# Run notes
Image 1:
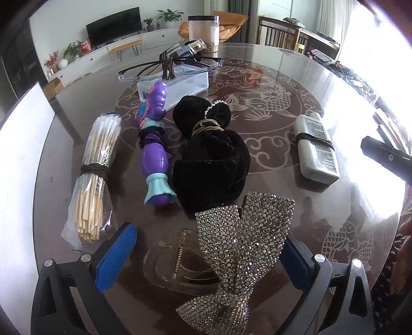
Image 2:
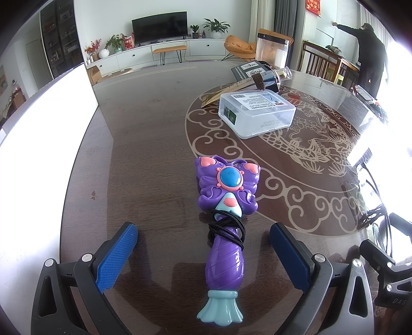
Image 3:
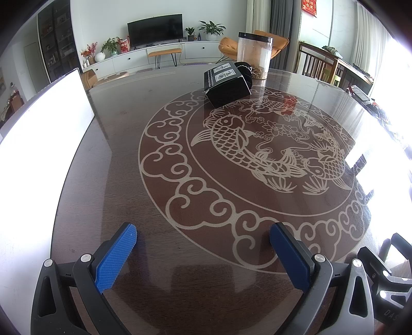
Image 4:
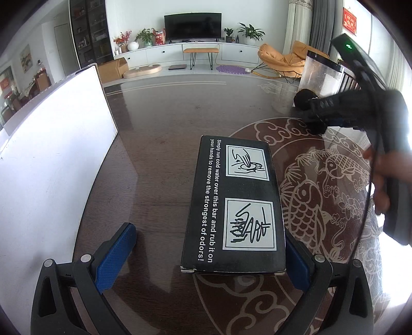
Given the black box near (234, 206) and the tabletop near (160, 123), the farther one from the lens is the tabletop.
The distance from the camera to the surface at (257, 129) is 17.1 cm.
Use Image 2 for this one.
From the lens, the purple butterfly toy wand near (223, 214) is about 9.4 cm away.
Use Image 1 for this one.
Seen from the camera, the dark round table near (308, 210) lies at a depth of 11.9 cm.
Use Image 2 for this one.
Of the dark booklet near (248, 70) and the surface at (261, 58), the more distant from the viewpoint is the surface at (261, 58).
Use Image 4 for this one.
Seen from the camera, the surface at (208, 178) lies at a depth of 10.1 cm.
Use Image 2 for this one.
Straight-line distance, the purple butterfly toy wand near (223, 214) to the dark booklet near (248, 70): 24.4 cm.
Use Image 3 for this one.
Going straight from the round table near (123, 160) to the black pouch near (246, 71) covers 26.0 cm.
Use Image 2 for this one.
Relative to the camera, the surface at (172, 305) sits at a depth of 8.1 cm.
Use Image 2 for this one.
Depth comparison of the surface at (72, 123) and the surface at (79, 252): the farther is the surface at (72, 123).
